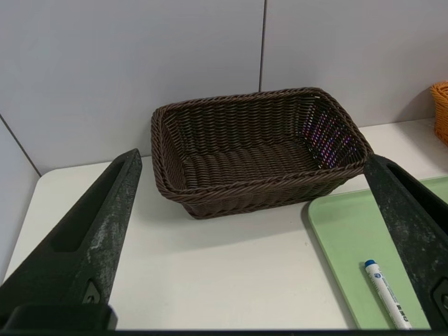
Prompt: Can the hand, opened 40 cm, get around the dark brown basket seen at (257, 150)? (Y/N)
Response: Y.

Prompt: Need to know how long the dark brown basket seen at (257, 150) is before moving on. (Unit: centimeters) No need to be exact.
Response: 30 cm.

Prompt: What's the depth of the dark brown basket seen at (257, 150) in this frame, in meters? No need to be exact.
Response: 0.55 m.

